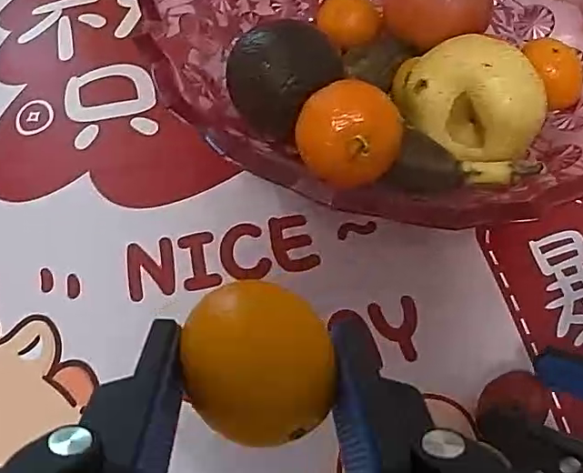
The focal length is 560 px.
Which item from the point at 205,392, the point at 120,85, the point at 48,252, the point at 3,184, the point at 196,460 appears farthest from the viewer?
the point at 120,85

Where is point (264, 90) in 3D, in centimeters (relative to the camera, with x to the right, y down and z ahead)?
(-1.2, -6.4, 23.9)

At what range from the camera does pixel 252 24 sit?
328 millimetres

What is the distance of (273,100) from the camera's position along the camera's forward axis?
0.240 m

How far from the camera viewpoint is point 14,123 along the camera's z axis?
1.013 feet

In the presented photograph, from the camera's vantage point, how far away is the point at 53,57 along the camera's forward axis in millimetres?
342

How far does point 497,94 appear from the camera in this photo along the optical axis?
235 millimetres

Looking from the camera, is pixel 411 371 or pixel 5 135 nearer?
pixel 411 371

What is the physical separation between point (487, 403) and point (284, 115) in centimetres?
15.7

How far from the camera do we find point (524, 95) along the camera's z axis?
235mm

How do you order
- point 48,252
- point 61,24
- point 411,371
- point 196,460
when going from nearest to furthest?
point 196,460, point 411,371, point 48,252, point 61,24

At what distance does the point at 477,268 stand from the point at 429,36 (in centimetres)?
13.9

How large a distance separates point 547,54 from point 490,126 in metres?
0.068

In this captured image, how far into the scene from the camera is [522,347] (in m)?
0.250

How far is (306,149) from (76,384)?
0.467 ft

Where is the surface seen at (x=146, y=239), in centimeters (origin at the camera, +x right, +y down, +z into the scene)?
(-7.1, 0.2, 27.1)

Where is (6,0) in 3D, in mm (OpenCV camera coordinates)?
(-229, -190, 381)

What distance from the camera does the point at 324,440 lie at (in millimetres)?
223

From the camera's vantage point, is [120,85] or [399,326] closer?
[399,326]

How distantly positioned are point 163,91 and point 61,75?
0.146 m

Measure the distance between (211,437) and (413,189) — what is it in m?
0.138

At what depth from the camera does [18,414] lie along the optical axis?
21.7cm

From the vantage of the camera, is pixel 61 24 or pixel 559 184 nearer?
pixel 559 184
